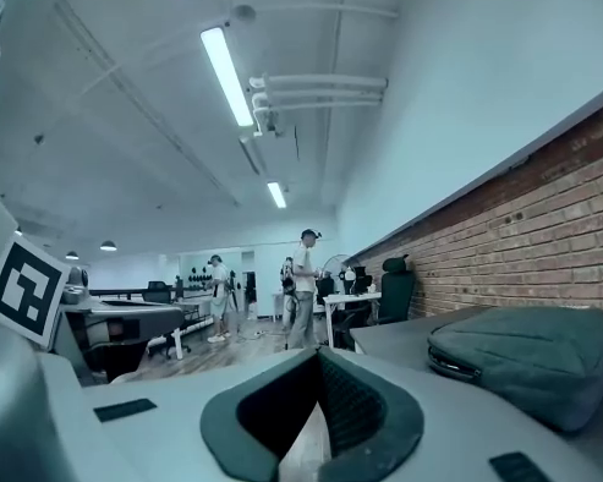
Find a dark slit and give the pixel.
(458, 366)

